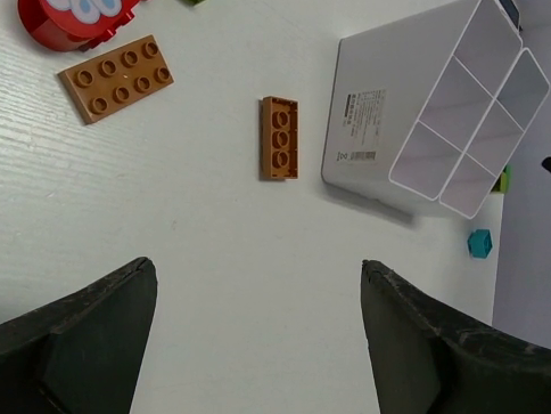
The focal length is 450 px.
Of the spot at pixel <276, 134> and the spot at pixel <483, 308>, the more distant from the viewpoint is the spot at pixel <483, 308>.
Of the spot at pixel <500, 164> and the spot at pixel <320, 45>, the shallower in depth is the spot at pixel <320, 45>.
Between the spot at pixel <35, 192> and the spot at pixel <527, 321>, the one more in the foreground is the spot at pixel <35, 192>.
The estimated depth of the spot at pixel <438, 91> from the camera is 41 cm.
